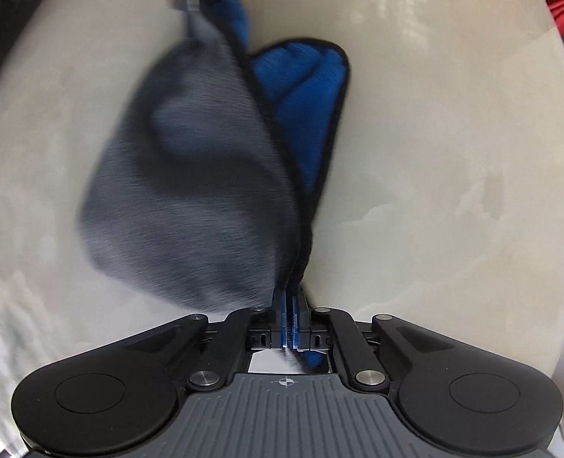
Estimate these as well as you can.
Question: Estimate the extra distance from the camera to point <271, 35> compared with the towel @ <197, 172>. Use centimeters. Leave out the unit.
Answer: 4.8

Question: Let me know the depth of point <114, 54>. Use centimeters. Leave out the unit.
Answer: 20.6

